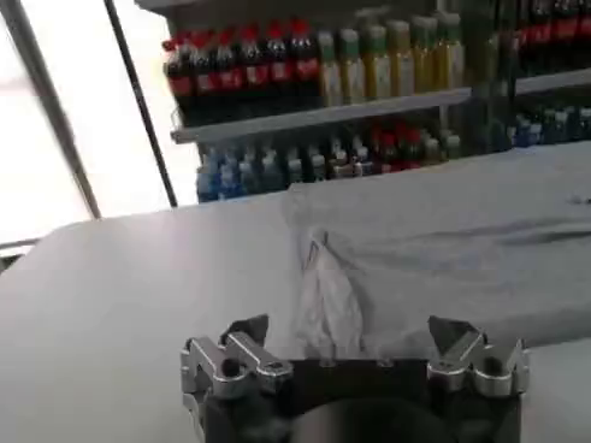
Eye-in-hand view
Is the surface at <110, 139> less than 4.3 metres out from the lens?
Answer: Yes
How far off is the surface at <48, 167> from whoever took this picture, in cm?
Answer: 196
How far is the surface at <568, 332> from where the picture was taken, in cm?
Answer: 22
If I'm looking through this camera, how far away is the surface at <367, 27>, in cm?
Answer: 115
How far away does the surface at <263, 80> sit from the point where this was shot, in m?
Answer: 1.14
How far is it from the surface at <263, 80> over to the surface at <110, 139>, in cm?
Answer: 106
